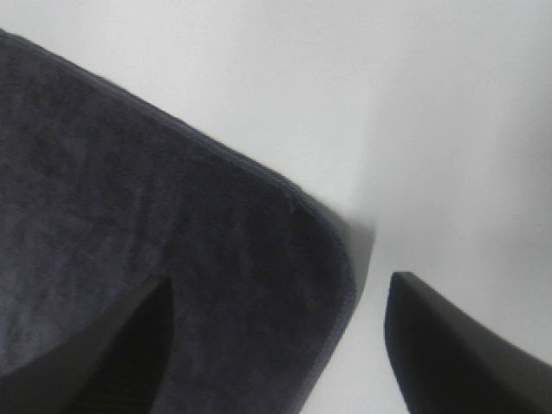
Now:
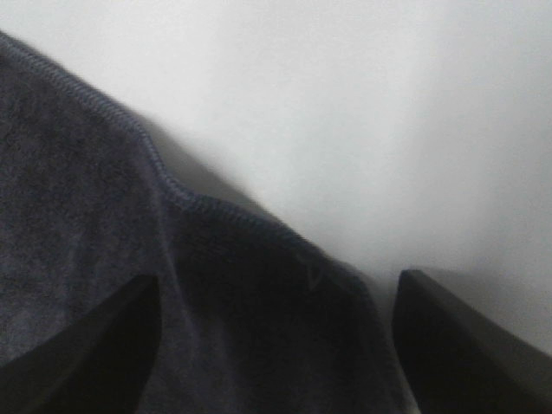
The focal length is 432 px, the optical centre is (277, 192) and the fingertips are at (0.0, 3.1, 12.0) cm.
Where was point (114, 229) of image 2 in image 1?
[162, 183]
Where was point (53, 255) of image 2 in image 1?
[125, 202]
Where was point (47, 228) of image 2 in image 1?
[120, 186]
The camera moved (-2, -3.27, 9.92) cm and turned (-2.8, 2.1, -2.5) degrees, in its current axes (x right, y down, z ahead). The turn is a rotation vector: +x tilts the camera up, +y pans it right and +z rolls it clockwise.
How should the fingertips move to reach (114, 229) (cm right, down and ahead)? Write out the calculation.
Same point in image 1: (162, 183)
Lens distortion: small
With the camera's turn undone = (162, 183) rotated by (2.8, -2.1, 2.5) degrees = (146, 156)
Parallax in y = 156 - 229 = -73 px
Pixels from centre = 156 - 192 = -36 px
Depth = (focal length * move down - pixels from centre * move ahead) / parallax = (432 * (-3.27) - (-36) * 9.92) / (-73) = (-1412.64 - (-357.12)) / (-73) = -1055.52 / (-73) = 14.5 cm
Right of the camera = (x - centre x) * depth / focal length = (114 - 277) * 14.5 / 432 = -5.5 cm
Down from the camera = (y - centre y) * depth / focal length = (229 - 192) * 14.5 / 432 = 1.2 cm
Offset = (right, down, depth) - fingertips = (-5.5, 1.2, 14.5) - (0.0, 3.1, 12.0) = (-5.5, -1.9, 2.5) cm
Is that point where the fingertips would close? no
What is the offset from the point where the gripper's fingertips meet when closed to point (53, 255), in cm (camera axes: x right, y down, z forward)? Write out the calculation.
Same point in image 1: (125, 202)
Lens distortion: small
With the camera's turn undone = (125, 202) rotated by (2.8, -2.1, 2.5) degrees = (107, 174)
Parallax in y = 174 - 255 = -81 px
Pixels from centre = 174 - 192 = -18 px
Depth = (focal length * move down - pixels from centre * move ahead) / parallax = (432 * (-3.27) - (-18) * 9.92) / (-81) = (-1412.64 - (-178.56)) / (-81) = -1234.08 / (-81) = 15.2 cm
Right of the camera = (x - centre x) * depth / focal length = (53 - 277) * 15.2 / 432 = -7.9 cm
Down from the camera = (y - centre y) * depth / focal length = (255 - 192) * 15.2 / 432 = 2.2 cm
Offset = (right, down, depth) - fingertips = (-7.9, 2.2, 15.2) - (0.0, 3.1, 12.0) = (-7.9, -0.9, 3.2) cm
Is that point where the fingertips would close? no
